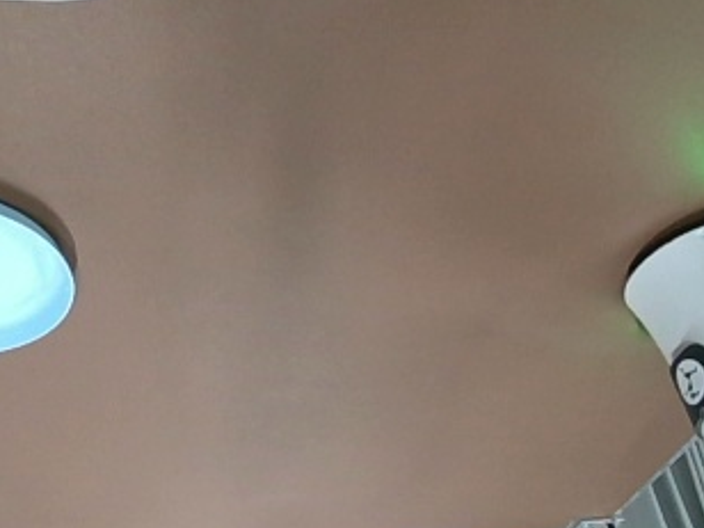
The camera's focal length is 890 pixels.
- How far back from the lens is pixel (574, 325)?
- approximately 0.852 m
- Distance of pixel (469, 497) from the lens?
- approximately 1.158 m
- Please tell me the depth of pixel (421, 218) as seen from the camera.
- approximately 0.684 m
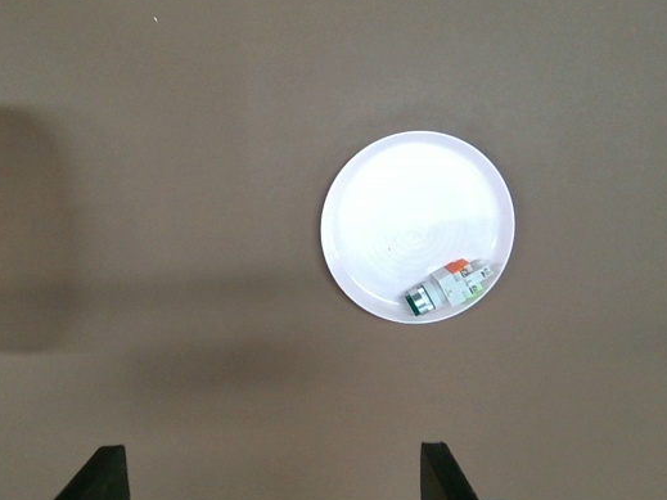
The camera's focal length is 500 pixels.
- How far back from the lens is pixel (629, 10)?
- approximately 0.480 m
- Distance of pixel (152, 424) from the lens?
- approximately 0.523 m
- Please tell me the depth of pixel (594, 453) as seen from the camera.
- approximately 0.528 m
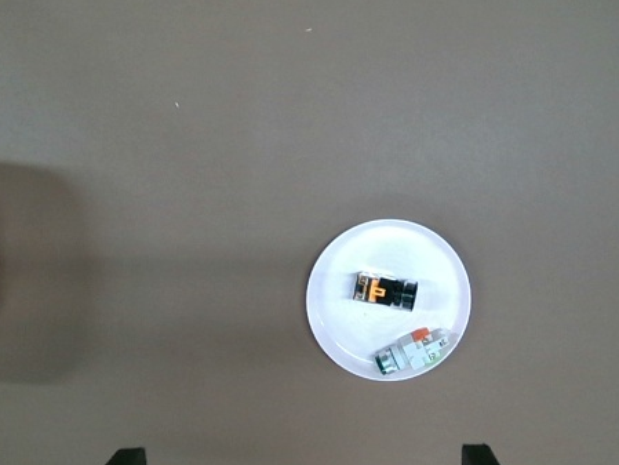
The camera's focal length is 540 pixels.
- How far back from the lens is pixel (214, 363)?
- approximately 0.631 m
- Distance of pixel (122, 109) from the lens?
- approximately 0.620 m
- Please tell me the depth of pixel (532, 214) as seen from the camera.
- approximately 0.594 m
